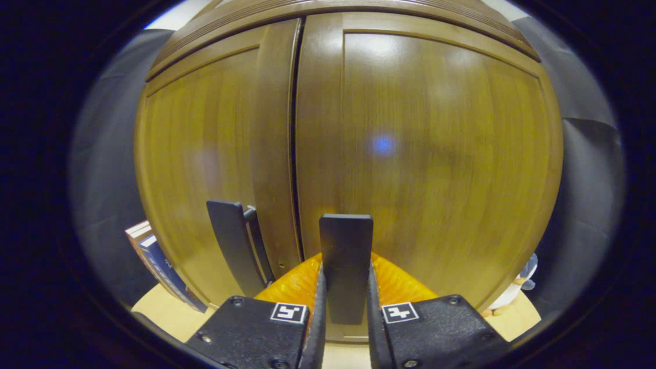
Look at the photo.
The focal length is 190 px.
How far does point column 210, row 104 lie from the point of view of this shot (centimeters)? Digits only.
12.7
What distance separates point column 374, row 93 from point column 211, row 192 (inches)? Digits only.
6.5
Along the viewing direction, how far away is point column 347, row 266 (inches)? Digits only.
4.4
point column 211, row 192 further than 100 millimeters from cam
yes
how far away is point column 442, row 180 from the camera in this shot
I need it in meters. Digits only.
0.116
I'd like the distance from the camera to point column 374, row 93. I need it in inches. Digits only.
4.2
